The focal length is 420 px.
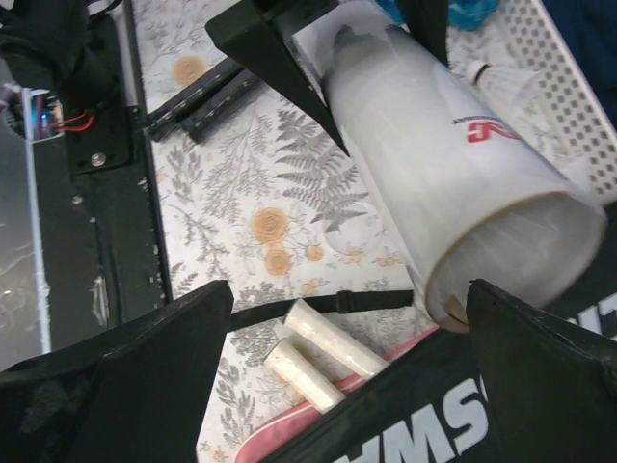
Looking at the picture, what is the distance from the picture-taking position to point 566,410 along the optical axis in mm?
76

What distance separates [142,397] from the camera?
0.09 metres

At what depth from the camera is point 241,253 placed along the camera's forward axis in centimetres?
45.5

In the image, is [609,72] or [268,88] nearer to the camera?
[609,72]

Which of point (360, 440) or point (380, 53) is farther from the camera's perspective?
point (360, 440)

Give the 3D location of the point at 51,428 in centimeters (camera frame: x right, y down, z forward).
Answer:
(-3.8, 3.0, 6.5)

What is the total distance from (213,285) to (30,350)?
411 millimetres

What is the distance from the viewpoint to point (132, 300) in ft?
1.49

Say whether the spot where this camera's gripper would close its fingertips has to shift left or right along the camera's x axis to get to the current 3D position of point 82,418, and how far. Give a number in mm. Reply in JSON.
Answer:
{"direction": "left", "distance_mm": 51}

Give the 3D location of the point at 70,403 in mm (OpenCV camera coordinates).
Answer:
(-38, 27, 69)

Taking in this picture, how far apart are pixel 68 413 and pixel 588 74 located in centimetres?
47.8

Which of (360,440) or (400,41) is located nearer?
(400,41)

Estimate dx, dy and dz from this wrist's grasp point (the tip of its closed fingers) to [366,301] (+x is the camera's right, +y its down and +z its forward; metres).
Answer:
(0.047, 0.052, 0.279)

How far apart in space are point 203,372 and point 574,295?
1.218 ft

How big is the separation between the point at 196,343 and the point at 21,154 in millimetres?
494

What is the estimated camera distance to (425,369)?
37.0cm

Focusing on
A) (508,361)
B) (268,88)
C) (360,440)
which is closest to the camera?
(508,361)

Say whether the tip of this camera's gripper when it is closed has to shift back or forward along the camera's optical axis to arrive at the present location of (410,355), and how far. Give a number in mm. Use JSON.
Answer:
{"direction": "forward", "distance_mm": 223}

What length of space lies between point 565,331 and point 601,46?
44.1 centimetres

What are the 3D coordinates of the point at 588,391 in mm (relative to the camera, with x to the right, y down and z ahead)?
(49, 28, 68)

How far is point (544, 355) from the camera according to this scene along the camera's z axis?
8.5 cm

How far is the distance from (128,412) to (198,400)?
0.04 metres

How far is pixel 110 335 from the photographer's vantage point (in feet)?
0.32

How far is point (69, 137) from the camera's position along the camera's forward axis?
493mm

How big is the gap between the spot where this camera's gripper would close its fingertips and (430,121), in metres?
0.07

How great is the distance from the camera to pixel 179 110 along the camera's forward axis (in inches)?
18.64

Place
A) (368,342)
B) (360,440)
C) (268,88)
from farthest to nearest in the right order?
(268,88) > (368,342) > (360,440)
